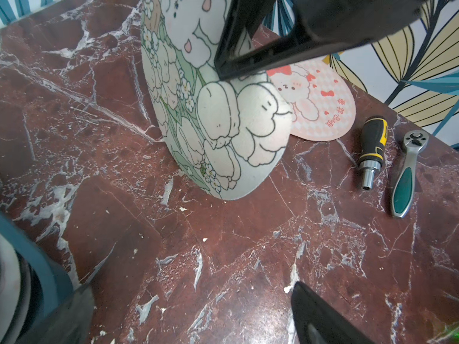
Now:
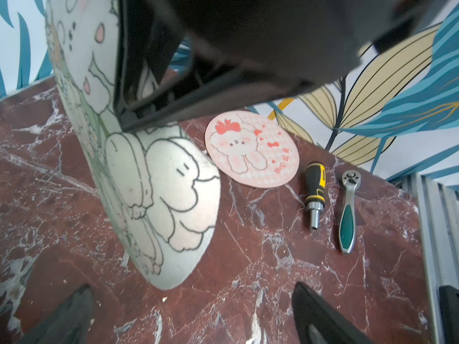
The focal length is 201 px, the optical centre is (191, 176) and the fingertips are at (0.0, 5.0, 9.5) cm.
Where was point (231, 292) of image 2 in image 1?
[272, 241]
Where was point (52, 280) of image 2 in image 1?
[95, 209]
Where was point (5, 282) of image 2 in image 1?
[50, 205]
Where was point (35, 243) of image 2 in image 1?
[76, 172]
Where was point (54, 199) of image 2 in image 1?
[91, 130]
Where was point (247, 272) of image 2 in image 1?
[289, 224]
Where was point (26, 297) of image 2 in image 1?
[71, 222]
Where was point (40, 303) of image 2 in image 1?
[85, 228]
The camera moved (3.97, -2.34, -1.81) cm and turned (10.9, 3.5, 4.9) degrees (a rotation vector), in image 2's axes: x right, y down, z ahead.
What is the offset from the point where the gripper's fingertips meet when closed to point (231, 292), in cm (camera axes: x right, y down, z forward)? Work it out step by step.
In image 1: (272, 241)
Lens distortion: small
Corrected for the turn = (272, 241) rotated by (-10.9, -3.5, -4.9) degrees = (271, 277)
Disparity in x = 271 - 231 = 40 px
Pixels from centre = 271 - 191 = 80 px
Depth = (focal length * move right - pixels from centre * move ahead) / disparity = (201 * 3.97 - 80 * (-1.81)) / 40 = (797.97 - (-144.8)) / 40 = 942.77 / 40 = 23.6 cm
Right of the camera ≈ 4.7 cm
Down from the camera ≈ 12.7 cm
From the fingertips = (right, down, depth) - fingertips = (4.7, 12.7, 23.6) - (0.0, 5.0, 9.5) = (4.7, 7.7, 14.1) cm
Between the fingers? no
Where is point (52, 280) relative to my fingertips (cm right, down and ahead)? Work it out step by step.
In image 1: (95, 209)
Lens distortion: small
Corrected for the turn = (95, 209) rotated by (-10.9, -3.5, -4.9) degrees = (79, 261)
Disparity in x = 79 - 52 = 27 px
Pixels from centre = 79 - 191 = -112 px
Depth = (focal length * move right - pixels from centre * move ahead) / disparity = (201 * 3.97 - (-112) * (-1.81)) / 27 = (797.97 - 202.72) / 27 = 595.25 / 27 = 22.0 cm
Right of the camera ≈ -15.3 cm
Down from the camera ≈ 10.7 cm
From the fingertips = (right, down, depth) - fingertips = (-15.3, 10.7, 22.0) - (0.0, 5.0, 9.5) = (-15.3, 5.7, 12.5) cm
Between the fingers? no
